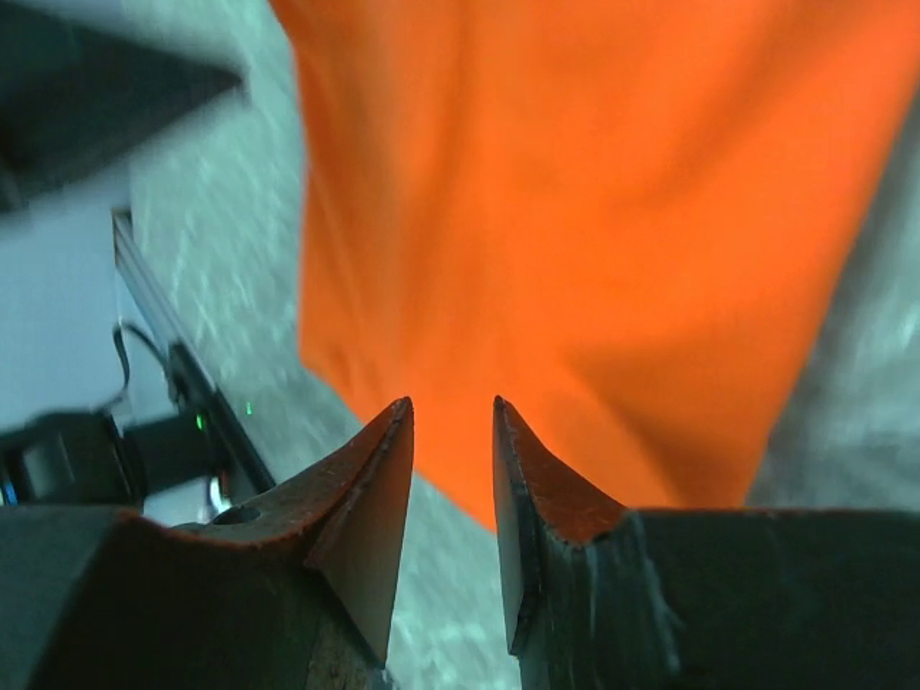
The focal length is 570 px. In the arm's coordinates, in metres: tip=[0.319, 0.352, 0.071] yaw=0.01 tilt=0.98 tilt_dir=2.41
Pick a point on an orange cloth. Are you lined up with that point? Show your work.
Orange cloth: pixel (585, 209)
Spot straight below the gripper: (564, 374)
Error right in the image ≈ 0.006 m
Error up in the image ≈ 0.051 m
Image right, in the arm's axes = (cos(yaw), sin(yaw)) = (cos(0.01), sin(0.01)) = (1.000, 0.010)
Image up, in the arm's axes = (-sin(yaw), cos(yaw)) = (-0.010, 1.000)
Move = error right × image right + error up × image up = 0.006 × (1.000, 0.010) + 0.051 × (-0.010, 1.000) = (0.005, 0.051) m
New position = tip + move = (0.319, 0.352) + (0.005, 0.051) = (0.324, 0.403) m
Distance to move = √(0.005² + 0.051²) = 0.051 m
Lined up (within 0.02 m)? 0.051 ≥ 0.02, so no
